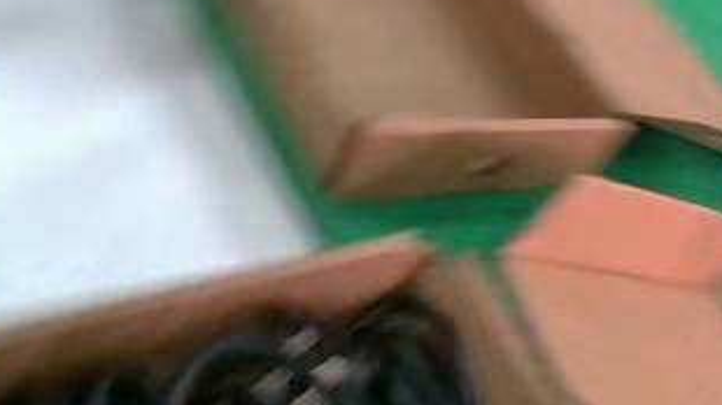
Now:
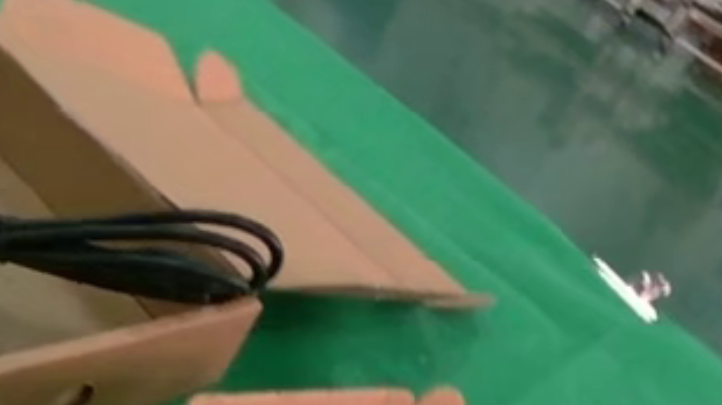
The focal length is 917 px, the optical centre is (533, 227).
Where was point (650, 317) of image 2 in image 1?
out of view
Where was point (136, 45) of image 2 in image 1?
out of view
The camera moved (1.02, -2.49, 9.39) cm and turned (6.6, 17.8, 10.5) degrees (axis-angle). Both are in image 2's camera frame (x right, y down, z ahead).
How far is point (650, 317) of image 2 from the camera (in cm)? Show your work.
Match in image 1: out of view, so can't triangulate
Estimated depth ≈ 70.9 cm
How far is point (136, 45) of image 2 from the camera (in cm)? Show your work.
Match in image 1: out of view, so can't triangulate
Estimated depth ≈ 61.2 cm
